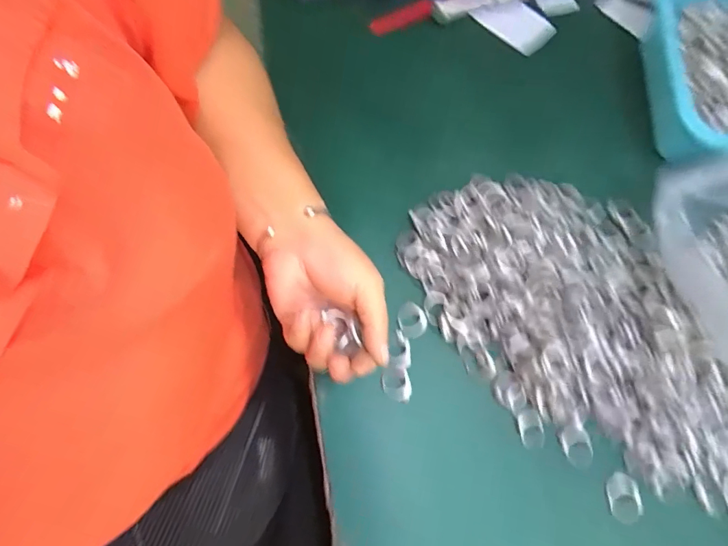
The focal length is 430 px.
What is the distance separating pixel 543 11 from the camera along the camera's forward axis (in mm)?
468

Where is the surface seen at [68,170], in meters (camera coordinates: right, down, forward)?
(-0.132, -0.046, 0.194)

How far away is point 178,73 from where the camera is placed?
262mm

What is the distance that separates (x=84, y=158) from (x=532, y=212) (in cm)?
31.6

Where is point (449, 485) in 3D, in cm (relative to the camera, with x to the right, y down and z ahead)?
(8.3, 20.8, 42.3)

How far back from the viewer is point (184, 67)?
0.264 meters

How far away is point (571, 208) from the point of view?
1.275ft

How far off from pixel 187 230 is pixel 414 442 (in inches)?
12.30

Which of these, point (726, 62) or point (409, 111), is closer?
point (726, 62)

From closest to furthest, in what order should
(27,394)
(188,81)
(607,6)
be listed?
1. (27,394)
2. (188,81)
3. (607,6)

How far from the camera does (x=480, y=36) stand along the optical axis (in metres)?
0.461

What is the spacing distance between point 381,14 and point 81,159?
14.56 inches

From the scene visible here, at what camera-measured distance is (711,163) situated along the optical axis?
33.6 centimetres

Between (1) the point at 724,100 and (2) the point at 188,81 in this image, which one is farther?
(1) the point at 724,100

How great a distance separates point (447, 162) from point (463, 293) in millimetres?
230

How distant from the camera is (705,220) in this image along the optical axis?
387 millimetres

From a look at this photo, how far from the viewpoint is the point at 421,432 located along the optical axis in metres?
0.446

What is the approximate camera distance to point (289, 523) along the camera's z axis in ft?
1.476

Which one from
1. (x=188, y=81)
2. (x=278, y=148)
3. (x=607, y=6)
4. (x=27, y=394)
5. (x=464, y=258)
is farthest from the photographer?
(x=607, y=6)

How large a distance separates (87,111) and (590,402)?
36.9 centimetres

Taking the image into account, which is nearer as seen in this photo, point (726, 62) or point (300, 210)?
point (300, 210)

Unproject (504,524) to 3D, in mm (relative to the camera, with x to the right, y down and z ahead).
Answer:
(127, 227, 392)

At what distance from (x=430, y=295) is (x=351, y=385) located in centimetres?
16.3
